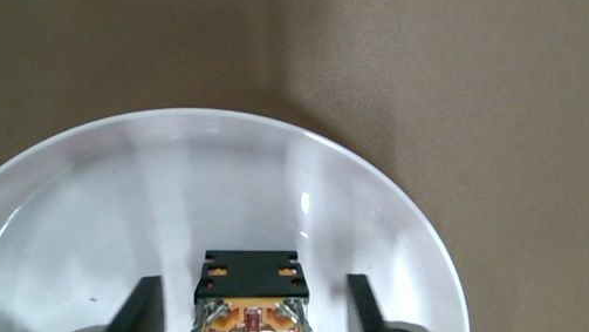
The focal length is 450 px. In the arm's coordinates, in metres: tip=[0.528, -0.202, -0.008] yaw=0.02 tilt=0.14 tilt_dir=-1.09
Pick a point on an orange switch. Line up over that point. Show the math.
Orange switch: pixel (252, 316)
Spot straight below the gripper: (254, 293)
Gap right in the image: about -0.001 m
Gap up in the image: about 0.012 m (as if seen from straight overhead; perspective puts the point's pixel below the landing spot)
Image right, in the arm's axes = (cos(yaw), sin(yaw)) = (cos(0.02), sin(0.02)) = (1.000, 0.020)
Image up, in the arm's axes = (-sin(yaw), cos(yaw)) = (-0.020, 1.000)
Move = gap right * image right + gap up * image up = -0.001 * (1.000, 0.020) + 0.012 * (-0.020, 1.000) = (-0.001, 0.012) m
Target = tip + move = (0.528, -0.202) + (-0.001, 0.012) = (0.527, -0.190) m
Length of the move = sqrt((-0.001)^2 + 0.012^2) = 0.012 m
Lined up to begin with (within 0.02 m)? 0.012 < 0.02, so yes
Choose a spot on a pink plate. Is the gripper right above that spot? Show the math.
Pink plate: pixel (46, 198)
Spot straight below the gripper: (254, 293)
Gap right in the image: about -0.065 m
Gap up in the image: about 0.042 m
Image right, in the arm's axes = (cos(yaw), sin(yaw)) = (cos(0.02), sin(0.02)) = (1.000, 0.020)
Image up, in the arm's axes = (-sin(yaw), cos(yaw)) = (-0.020, 1.000)
Move = gap right * image right + gap up * image up = -0.065 * (1.000, 0.020) + 0.042 * (-0.020, 1.000) = (-0.066, 0.041) m
Target = tip + move = (0.528, -0.202) + (-0.066, 0.041) = (0.462, -0.161) m
Length of the move = sqrt((-0.066)^2 + 0.041^2) = 0.078 m
Lined up (within 0.02 m)? 0.078 >= 0.02, so no
